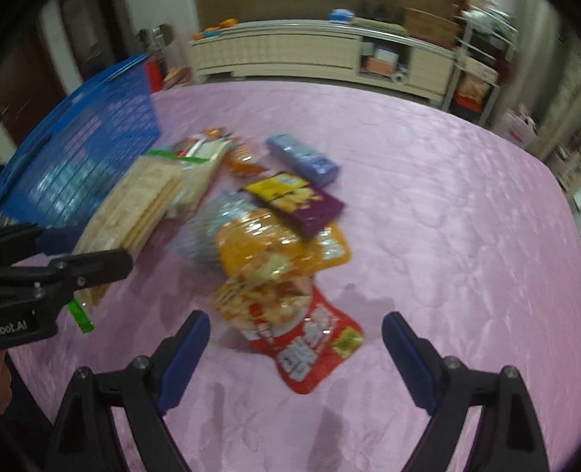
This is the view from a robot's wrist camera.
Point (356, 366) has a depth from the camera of 13cm.
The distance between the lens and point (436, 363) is 6cm.
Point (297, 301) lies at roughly 14cm from the camera.
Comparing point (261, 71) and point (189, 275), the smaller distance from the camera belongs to point (189, 275).
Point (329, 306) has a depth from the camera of 15cm.
